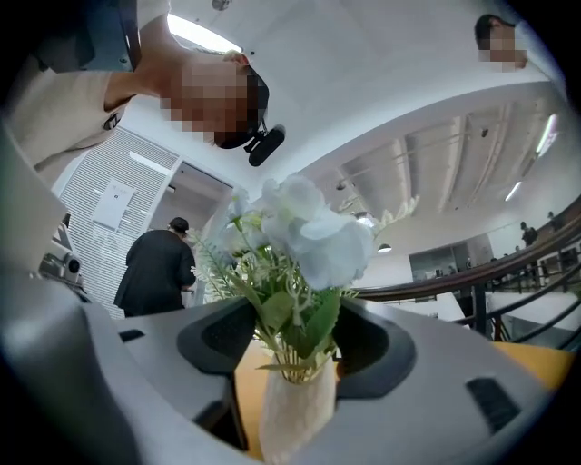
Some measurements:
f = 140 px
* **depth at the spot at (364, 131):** 841 millimeters
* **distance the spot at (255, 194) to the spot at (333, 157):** 1114 millimeters
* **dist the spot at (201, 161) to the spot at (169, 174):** 461 millimeters
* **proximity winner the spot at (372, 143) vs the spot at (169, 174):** the spot at (372, 143)
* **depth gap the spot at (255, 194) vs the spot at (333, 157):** 700 millimeters
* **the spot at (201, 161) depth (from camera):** 1441 millimeters
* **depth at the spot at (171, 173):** 1139 millimeters
